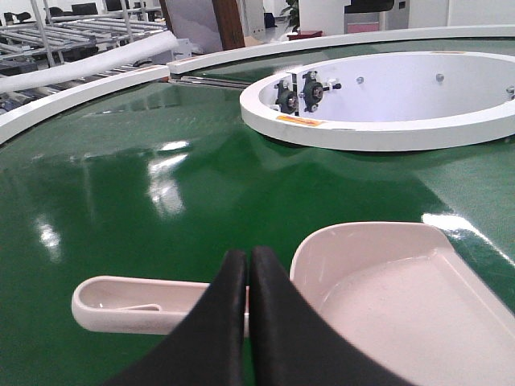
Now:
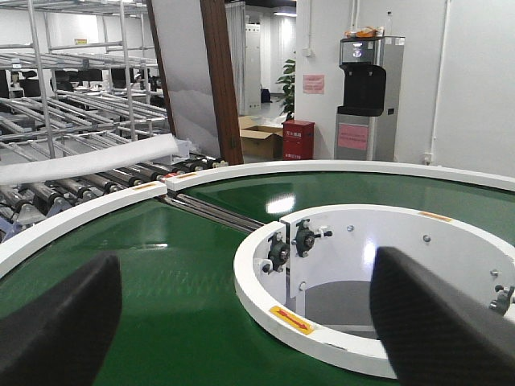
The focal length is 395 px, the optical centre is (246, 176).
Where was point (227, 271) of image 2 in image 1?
[235, 113]
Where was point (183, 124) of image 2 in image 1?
[183, 26]
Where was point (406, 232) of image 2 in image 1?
[419, 74]
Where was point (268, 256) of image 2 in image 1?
[275, 103]
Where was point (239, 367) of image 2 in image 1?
[249, 162]
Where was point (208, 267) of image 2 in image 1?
[215, 112]
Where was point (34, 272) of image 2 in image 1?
[44, 131]
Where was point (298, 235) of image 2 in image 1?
[305, 87]
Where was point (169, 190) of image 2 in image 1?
[172, 73]
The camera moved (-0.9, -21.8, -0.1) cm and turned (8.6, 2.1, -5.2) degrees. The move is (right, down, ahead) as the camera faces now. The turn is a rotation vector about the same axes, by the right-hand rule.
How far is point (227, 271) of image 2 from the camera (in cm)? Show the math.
Match in image 1: (235, 113)
Lens distortion: small
Corrected for the turn = (235, 113) rotated by (-8.6, -2.1, 5.2) degrees = (224, 171)
Parallax in y = 171 - 271 = -100 px
Pixels from centre = 171 - 176 = -5 px
Depth = (focal length × move down - pixels from centre × move ahead) / parallax = (395 × (-21.8) - (-5) × (-0.1)) / (-100) = (-8611 - 0.5) / (-100) = -8611.5 / (-100) = 86.1 cm
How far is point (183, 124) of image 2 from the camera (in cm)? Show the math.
Match in image 1: (183, 26)
Lens distortion: small
Corrected for the turn = (183, 26) rotated by (-8.6, -2.1, 5.2) degrees = (182, 84)
Parallax in y = 84 - 124 = -40 px
Pixels from centre = 84 - 176 = -92 px
Depth = (focal length × move down - pixels from centre × move ahead) / parallax = (395 × (-21.8) - (-92) × (-0.1)) / (-40) = (-8611 - 9.2) / (-40) = -8620.2 / (-40) = 215.5 cm
